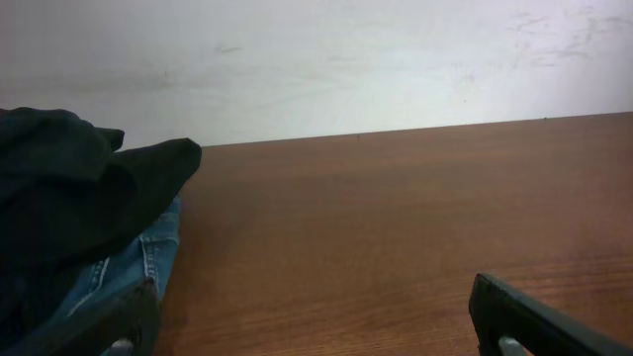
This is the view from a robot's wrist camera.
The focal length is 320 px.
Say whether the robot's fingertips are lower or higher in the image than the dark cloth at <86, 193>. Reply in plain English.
The robot's fingertips are lower in the image.
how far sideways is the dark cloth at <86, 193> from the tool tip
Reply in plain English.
The horizontal offset in the image from the tool tip to the dark cloth at <86, 193> is 16.4cm left.
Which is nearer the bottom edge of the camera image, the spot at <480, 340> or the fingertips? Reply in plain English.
The spot at <480, 340> is closer to the bottom edge than the fingertips.
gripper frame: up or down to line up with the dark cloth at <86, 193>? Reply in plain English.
To aim directly at the dark cloth at <86, 193>, the end effector must shift, in its own frame, down.
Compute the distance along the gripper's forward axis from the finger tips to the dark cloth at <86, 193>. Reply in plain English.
Ignoring sideways offset, the dark cloth at <86, 193> is ahead of the fingertips along the tool axis by 12.8cm.
